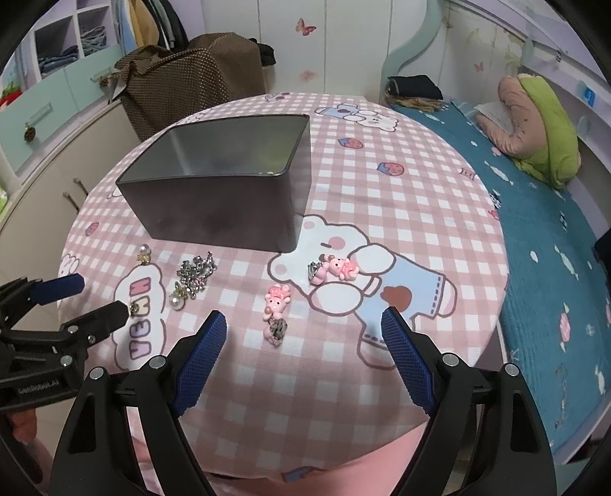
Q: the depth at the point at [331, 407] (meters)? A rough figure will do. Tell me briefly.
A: The point at [331, 407] has a depth from the camera of 0.11 m.
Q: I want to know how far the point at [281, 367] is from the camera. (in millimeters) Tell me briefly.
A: The estimated depth of the point at [281, 367] from the camera is 126 mm.
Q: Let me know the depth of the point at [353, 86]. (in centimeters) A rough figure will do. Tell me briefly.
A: The estimated depth of the point at [353, 86] from the camera is 128 cm.
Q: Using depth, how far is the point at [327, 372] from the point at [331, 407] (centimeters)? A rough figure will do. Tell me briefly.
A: The straight-line distance between the point at [327, 372] and the point at [331, 407] is 2 cm.
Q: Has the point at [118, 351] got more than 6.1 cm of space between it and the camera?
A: yep
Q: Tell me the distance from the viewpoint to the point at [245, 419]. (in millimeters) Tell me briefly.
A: The point at [245, 419] lies at roughly 107 mm from the camera.
